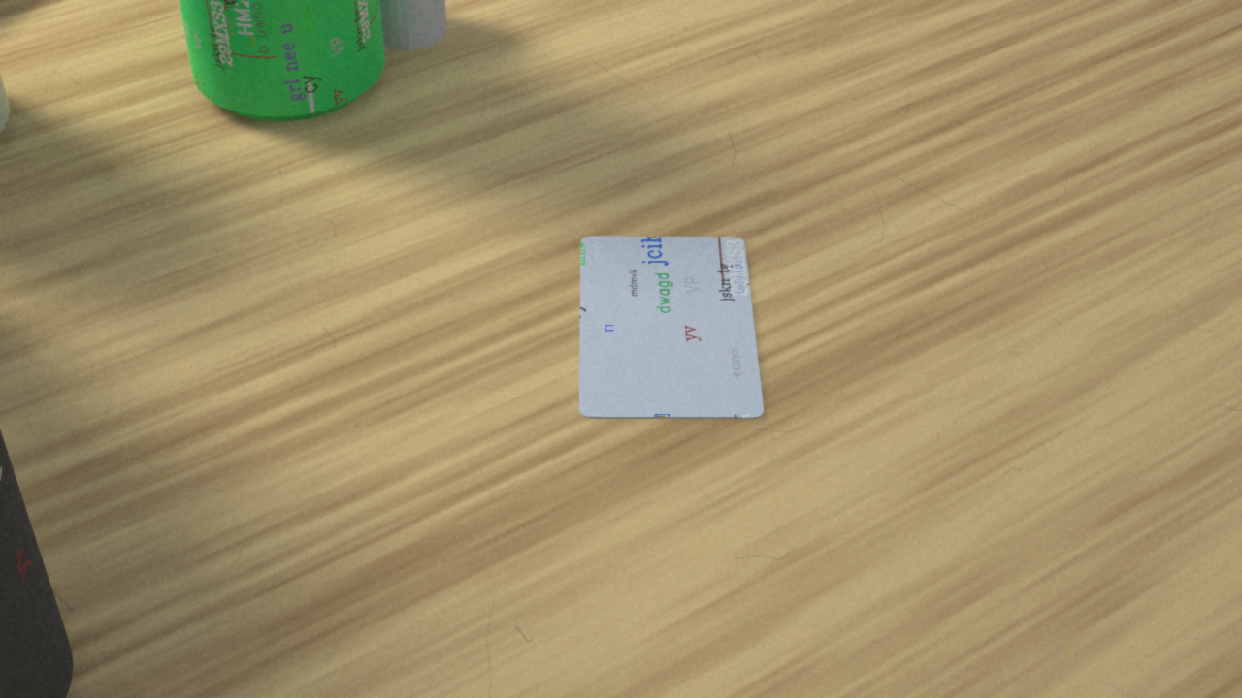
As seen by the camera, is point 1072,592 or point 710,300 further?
point 710,300

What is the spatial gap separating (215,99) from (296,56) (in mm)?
39

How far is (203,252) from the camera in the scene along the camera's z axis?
53.3 centimetres

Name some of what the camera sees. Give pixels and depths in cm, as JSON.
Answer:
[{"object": "card", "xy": [667, 329], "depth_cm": 50.7}]

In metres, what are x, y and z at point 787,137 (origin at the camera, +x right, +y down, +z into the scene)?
(0.060, -0.076, 0.589)

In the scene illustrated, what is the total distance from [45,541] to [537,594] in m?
0.133

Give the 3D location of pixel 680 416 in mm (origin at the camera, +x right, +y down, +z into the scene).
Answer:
(17, 20, 478)

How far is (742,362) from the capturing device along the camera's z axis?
49.7 cm

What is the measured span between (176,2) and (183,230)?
0.152 metres

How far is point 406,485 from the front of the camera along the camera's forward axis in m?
0.457

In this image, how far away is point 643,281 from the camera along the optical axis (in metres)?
0.525

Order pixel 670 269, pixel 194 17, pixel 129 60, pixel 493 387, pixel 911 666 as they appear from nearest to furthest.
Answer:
pixel 911 666 → pixel 493 387 → pixel 670 269 → pixel 194 17 → pixel 129 60

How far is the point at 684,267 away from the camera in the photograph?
1.741 ft

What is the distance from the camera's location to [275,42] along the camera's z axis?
563mm

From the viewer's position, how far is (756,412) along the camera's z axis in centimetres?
48.0

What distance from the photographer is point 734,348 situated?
501 mm

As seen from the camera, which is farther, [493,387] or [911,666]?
[493,387]

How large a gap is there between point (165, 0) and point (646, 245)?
245mm
